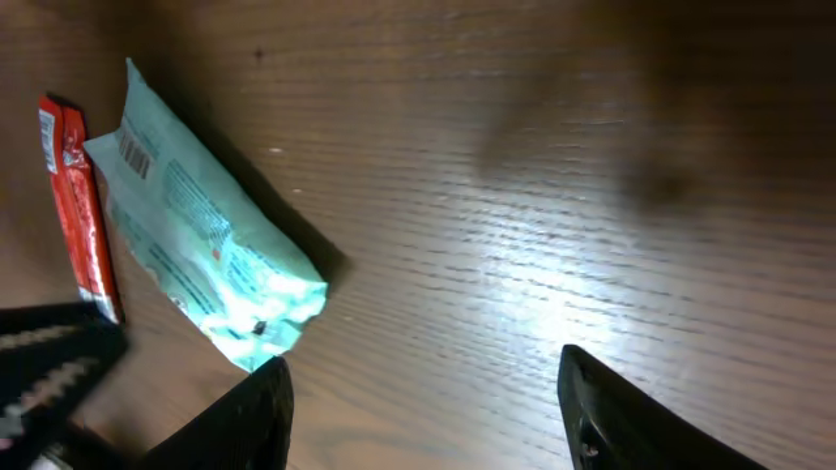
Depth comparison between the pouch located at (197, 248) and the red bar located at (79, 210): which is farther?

The red bar.

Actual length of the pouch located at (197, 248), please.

About 125 mm.

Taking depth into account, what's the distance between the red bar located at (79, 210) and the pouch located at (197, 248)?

About 126 mm.

